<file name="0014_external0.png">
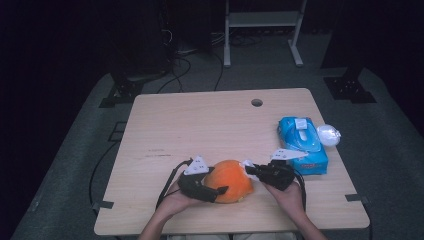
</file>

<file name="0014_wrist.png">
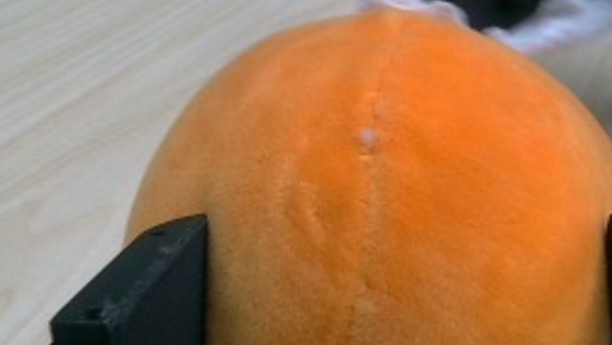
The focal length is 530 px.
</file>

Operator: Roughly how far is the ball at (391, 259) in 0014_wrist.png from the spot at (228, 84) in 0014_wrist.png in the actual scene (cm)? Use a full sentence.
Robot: The ball at (391, 259) in 0014_wrist.png and the spot at (228, 84) in 0014_wrist.png sit about 4.9 centimeters from each other.
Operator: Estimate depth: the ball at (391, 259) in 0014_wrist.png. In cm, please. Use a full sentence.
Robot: The camera depth at the ball at (391, 259) in 0014_wrist.png is 7.8 centimeters.
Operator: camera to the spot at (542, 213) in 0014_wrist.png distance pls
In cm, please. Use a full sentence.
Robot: The estimated depth of the spot at (542, 213) in 0014_wrist.png from the camera is 8.2 centimeters.
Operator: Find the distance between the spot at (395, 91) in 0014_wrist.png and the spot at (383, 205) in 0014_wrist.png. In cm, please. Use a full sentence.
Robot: The segment joining the spot at (395, 91) in 0014_wrist.png and the spot at (383, 205) in 0014_wrist.png has a length of 2.0 centimeters.
